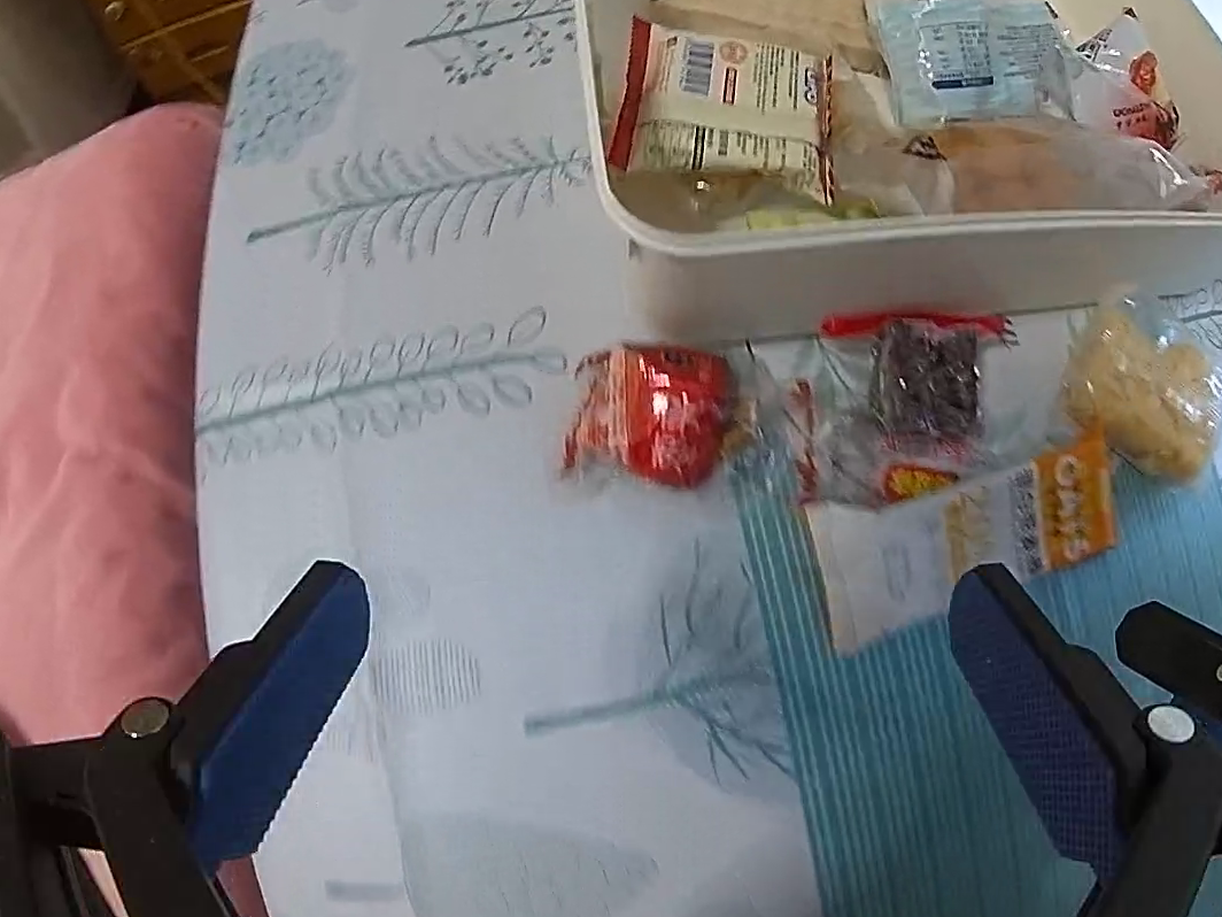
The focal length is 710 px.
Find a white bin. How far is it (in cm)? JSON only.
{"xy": [956, 266], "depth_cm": 21.4}
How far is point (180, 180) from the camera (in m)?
0.441
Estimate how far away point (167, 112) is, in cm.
45.9
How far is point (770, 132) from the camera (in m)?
0.248
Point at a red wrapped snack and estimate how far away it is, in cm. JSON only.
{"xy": [657, 415], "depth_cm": 22.3}
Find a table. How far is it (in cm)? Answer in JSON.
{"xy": [381, 329], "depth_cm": 26.3}
